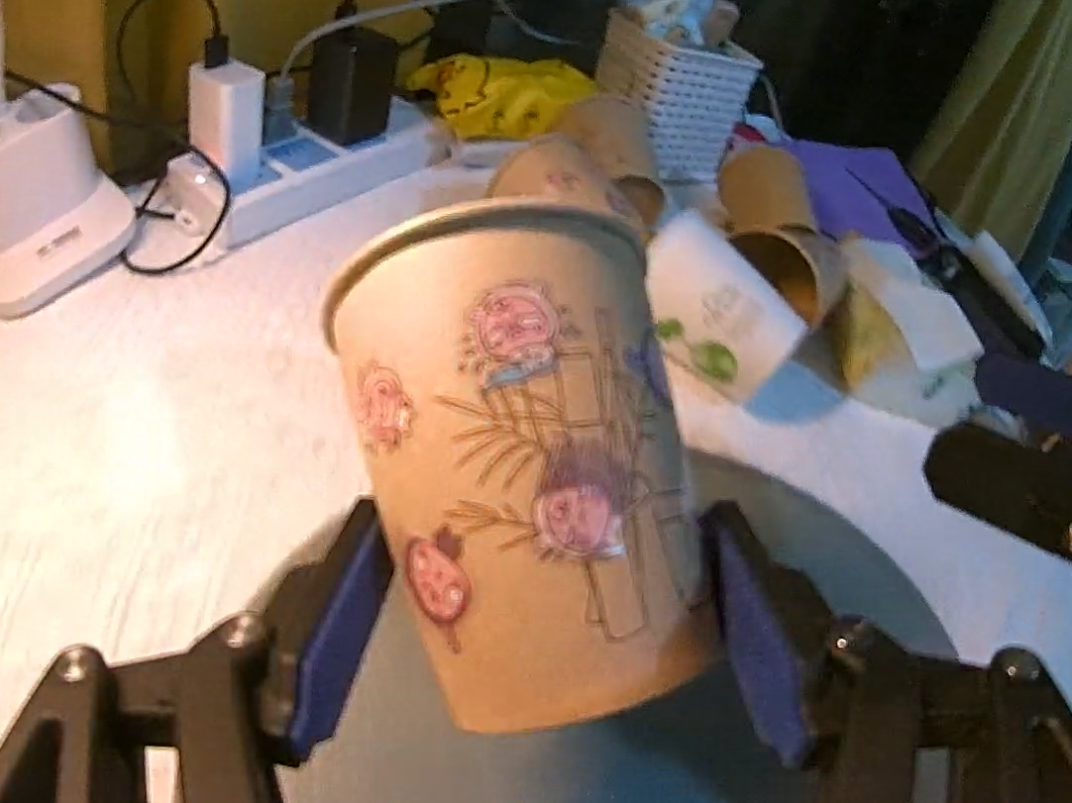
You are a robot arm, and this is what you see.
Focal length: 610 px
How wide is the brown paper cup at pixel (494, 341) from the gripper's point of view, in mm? 54 millimetres
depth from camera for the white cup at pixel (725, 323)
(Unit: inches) 10.8 inches
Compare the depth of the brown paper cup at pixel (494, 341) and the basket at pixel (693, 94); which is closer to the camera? the brown paper cup
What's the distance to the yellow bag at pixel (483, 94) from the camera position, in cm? 37.5 centimetres
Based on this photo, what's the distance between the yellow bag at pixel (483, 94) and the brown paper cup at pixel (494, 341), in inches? 13.0 inches
